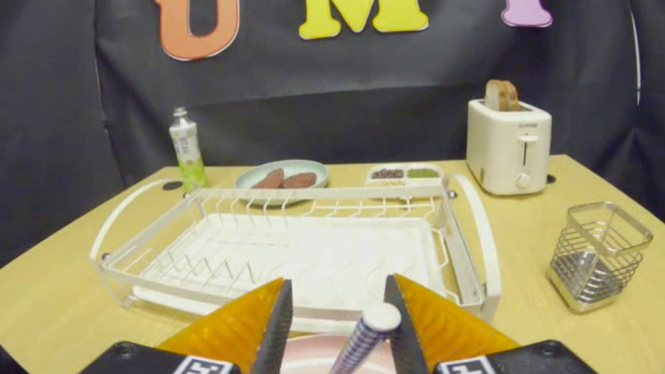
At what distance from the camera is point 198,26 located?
739 mm

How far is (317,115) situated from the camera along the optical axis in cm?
81.4

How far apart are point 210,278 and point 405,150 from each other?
24.62 inches

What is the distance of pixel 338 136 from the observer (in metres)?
0.83

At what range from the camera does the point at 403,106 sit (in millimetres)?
781

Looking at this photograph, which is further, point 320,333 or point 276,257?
point 276,257

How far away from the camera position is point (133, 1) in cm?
70.1

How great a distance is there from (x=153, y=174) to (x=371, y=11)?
80.5 centimetres

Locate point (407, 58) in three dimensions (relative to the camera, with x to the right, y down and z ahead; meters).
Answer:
(0.189, -0.371, 0.731)

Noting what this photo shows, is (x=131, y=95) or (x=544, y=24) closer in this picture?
(x=544, y=24)

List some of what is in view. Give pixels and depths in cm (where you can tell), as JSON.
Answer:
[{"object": "spoon", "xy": [347, 357]}, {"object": "white dish rack", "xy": [293, 253], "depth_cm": 41.2}, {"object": "wire basket", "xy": [596, 256]}, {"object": "small bottle", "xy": [187, 151], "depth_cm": 60.8}, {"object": "white toaster", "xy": [509, 144], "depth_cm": 48.1}]

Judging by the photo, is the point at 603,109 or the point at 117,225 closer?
the point at 117,225

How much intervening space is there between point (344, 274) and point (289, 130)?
572mm

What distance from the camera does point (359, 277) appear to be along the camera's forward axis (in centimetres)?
35.2

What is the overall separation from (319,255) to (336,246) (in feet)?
0.10

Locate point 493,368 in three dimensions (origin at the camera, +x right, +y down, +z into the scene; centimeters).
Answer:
(4.2, 5.7, 6.3)

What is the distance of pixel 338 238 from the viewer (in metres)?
0.45

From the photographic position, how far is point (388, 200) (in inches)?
22.42
